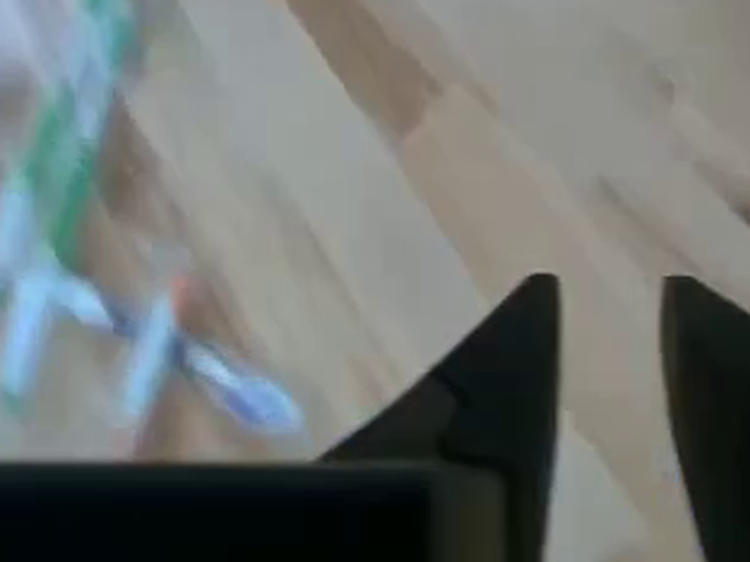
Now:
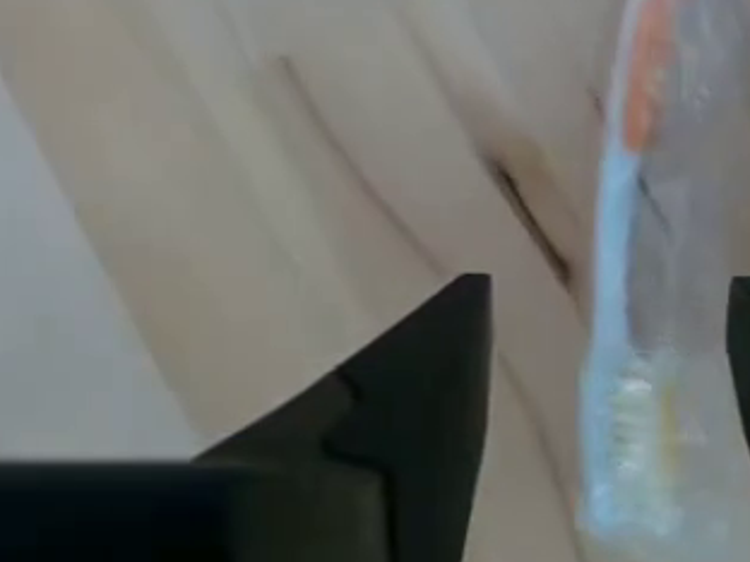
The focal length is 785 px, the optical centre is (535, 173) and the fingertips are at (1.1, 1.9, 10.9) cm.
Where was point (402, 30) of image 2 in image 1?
[668, 142]
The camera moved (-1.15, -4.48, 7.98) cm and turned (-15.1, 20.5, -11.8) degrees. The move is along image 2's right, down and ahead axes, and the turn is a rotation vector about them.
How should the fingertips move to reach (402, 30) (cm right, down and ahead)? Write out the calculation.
In image 1: (668, 142)
Lens distortion: small
With the camera's turn undone = (668, 142) rotated by (15.1, -20.5, 11.8) degrees = (410, -74)
Disparity in y = -74 - 30 = -104 px
Pixels from centre = -74 - 173 = -247 px
Depth = (focal length * move down - pixels from centre * move ahead) / disparity = (785 * (-4.48) - (-247) * 7.98) / (-104) = (-3516.8 - (-1971.06)) / (-104) = -1545.74 / (-104) = 14.9 cm
Right of the camera = (x - centre x) * depth / focal length = (402 - 535) * 14.9 / 785 = -2.5 cm
Down from the camera = (y - centre y) * depth / focal length = (30 - 173) * 14.9 / 785 = -2.7 cm
Offset = (right, down, depth) - fingertips = (-2.5, -2.7, 14.9) - (1.1, 1.9, 10.9) = (-3.6, -4.6, 4.0) cm
Is that point where the fingertips would close? no
